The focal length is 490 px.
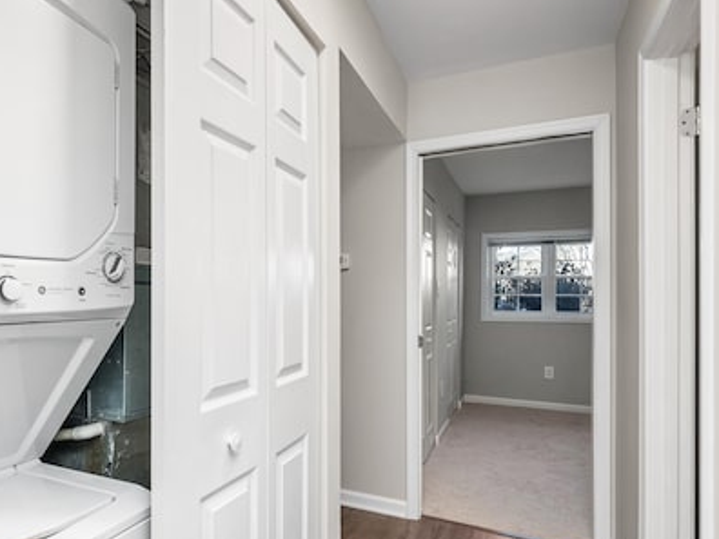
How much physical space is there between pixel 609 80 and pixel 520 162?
2063 millimetres

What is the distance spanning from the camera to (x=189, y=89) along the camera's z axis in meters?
0.97

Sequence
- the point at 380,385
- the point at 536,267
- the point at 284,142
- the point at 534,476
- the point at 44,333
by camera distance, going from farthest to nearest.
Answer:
the point at 536,267, the point at 534,476, the point at 380,385, the point at 284,142, the point at 44,333

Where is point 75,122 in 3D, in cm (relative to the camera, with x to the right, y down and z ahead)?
(-56, -29, 90)

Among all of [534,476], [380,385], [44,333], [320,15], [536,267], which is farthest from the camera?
[536,267]

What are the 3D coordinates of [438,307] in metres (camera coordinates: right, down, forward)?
(0.62, 0.33, 4.30)

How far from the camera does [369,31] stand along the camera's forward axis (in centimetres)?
225

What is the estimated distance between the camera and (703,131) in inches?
49.6

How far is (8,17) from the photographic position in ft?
2.54

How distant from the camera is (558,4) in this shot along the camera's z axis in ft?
7.58

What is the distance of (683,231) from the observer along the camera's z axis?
1861mm

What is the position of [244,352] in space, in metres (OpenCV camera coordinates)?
(-0.28, 0.20, 1.15)

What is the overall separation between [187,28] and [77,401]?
2.89 ft

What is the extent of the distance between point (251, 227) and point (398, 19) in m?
1.58

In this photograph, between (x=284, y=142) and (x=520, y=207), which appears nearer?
(x=284, y=142)

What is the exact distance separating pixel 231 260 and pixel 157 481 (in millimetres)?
497

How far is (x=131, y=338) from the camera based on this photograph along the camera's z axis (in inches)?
44.3

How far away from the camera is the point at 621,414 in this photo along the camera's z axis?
7.72 feet

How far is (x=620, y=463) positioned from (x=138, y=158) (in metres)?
2.38

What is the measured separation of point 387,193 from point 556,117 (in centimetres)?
90

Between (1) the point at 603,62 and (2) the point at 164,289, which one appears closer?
(2) the point at 164,289

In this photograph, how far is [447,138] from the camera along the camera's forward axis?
2883mm

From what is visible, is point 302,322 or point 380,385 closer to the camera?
point 302,322
